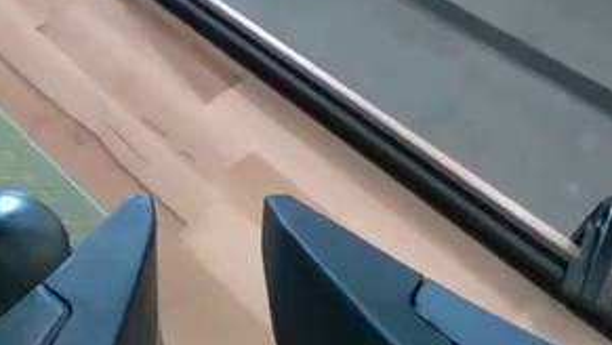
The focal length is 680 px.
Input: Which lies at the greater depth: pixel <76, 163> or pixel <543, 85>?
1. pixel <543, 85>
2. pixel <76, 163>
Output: 1
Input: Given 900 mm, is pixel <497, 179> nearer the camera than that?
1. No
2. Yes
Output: 1
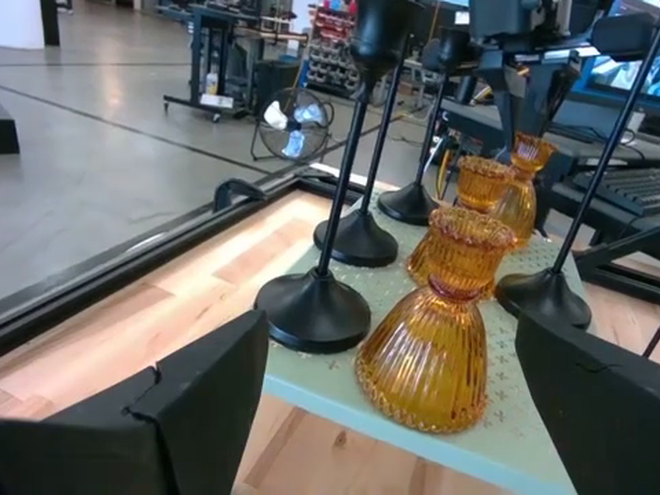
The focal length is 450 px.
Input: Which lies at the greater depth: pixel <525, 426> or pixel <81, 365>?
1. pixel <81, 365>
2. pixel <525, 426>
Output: 1
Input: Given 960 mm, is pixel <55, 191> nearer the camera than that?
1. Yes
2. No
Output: 2
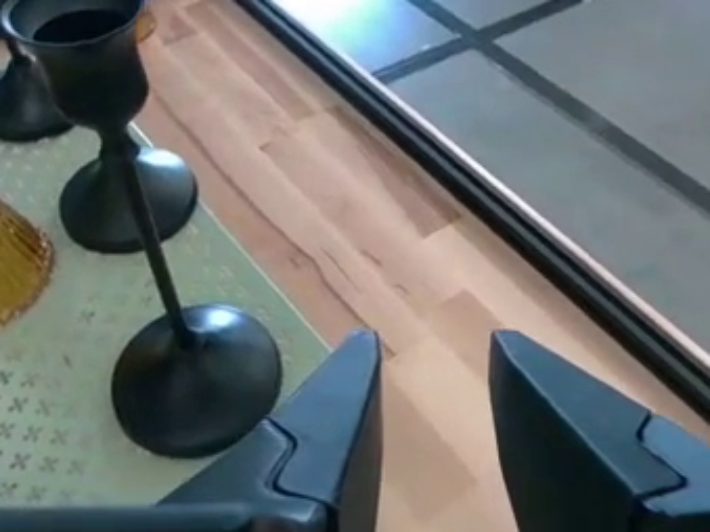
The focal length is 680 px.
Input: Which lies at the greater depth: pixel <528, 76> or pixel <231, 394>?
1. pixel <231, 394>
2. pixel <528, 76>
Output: 2
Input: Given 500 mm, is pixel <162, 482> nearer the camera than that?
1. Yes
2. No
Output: 1
